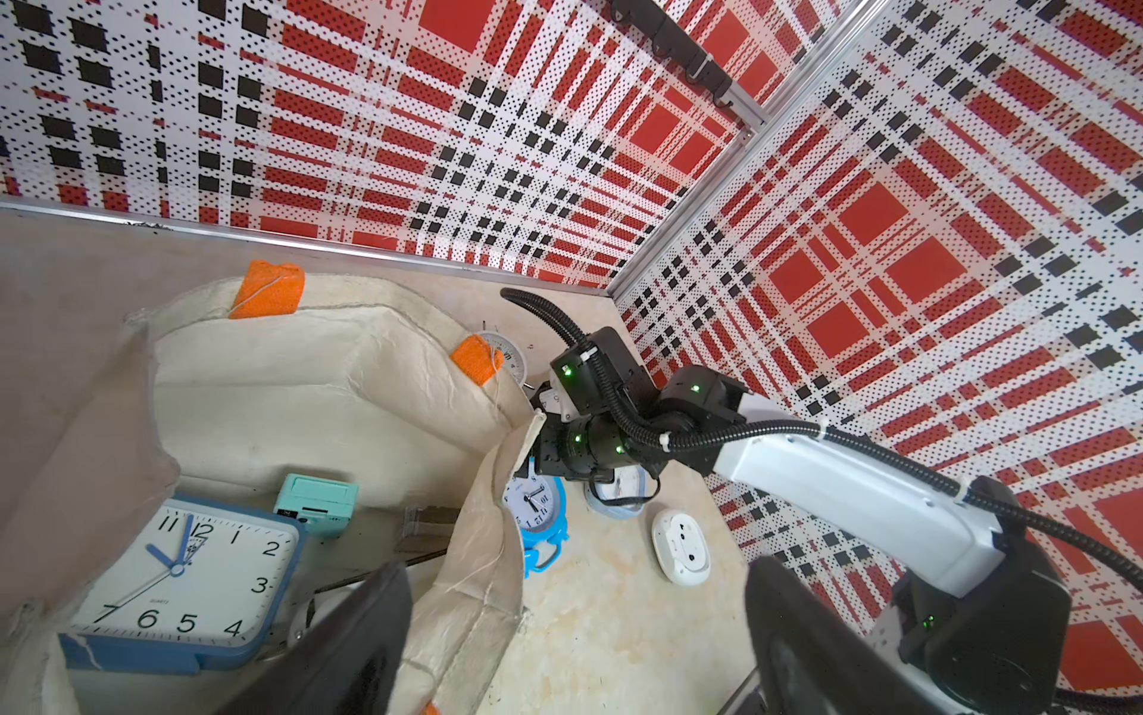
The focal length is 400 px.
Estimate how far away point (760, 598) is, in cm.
9.0
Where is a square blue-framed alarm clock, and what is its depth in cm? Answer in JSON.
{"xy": [180, 575], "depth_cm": 30.3}
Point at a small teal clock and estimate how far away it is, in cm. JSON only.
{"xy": [317, 502], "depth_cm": 35.5}
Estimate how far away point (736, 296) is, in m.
0.81
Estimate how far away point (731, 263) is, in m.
0.82
